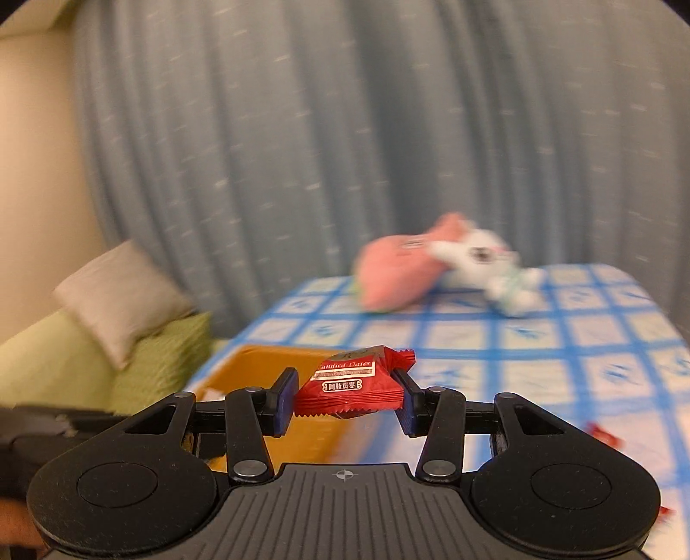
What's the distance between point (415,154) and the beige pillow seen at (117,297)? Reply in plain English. Best guess: 42.4 in.
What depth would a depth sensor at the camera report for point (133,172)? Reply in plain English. About 40.7 in from the camera.
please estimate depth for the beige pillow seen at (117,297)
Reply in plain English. Approximately 37.4 in.
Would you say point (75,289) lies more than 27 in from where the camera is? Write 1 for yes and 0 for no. 1
